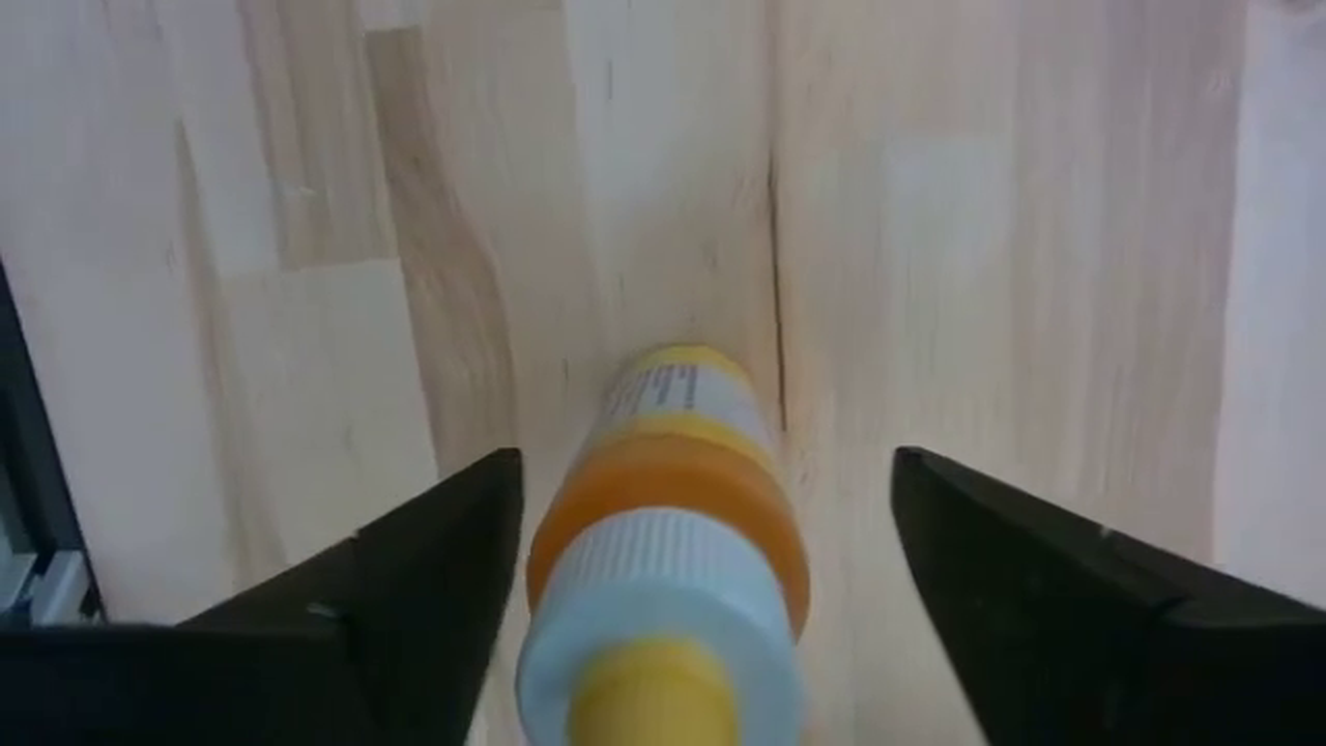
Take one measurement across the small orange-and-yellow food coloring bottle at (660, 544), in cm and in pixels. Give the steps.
True size ≈ 3.2 cm
Edges: (533, 544), (802, 544)
Size in pixels = 802 − 533 = 269 px
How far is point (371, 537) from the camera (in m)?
0.07
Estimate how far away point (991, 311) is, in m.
0.14
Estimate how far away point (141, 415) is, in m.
0.16
